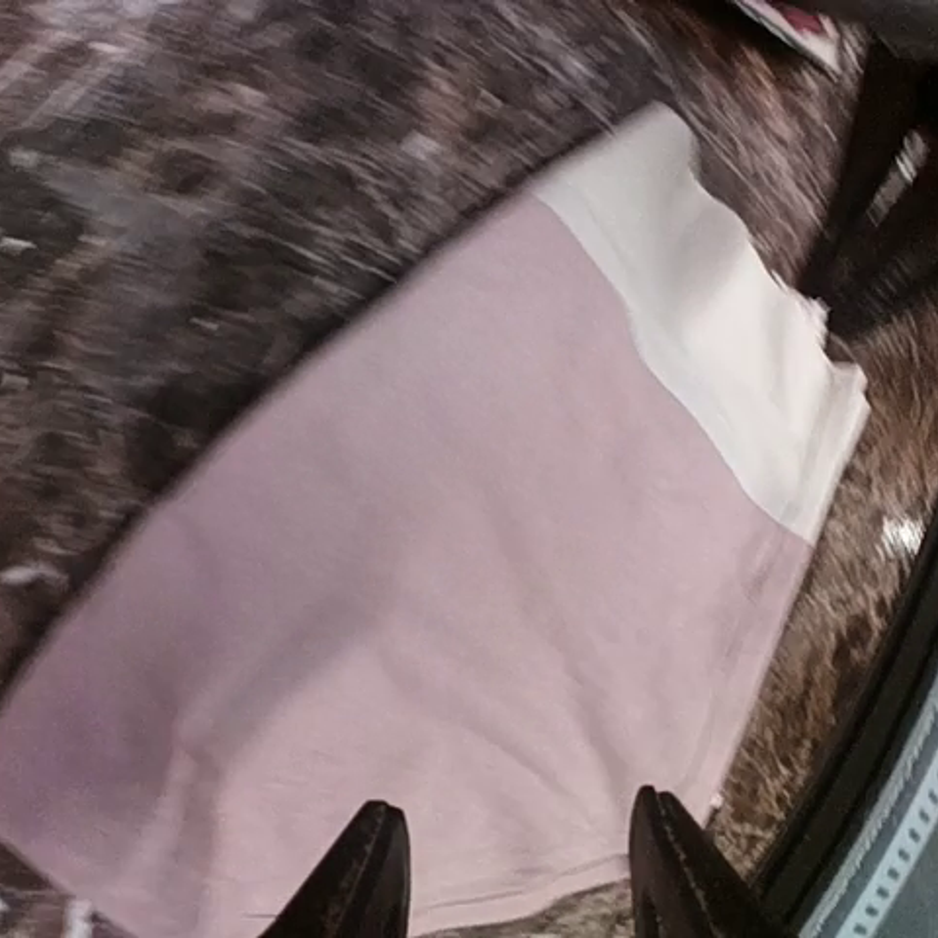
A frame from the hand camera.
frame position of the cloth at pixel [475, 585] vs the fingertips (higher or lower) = higher
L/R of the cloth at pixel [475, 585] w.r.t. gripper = left
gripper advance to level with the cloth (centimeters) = 8.6
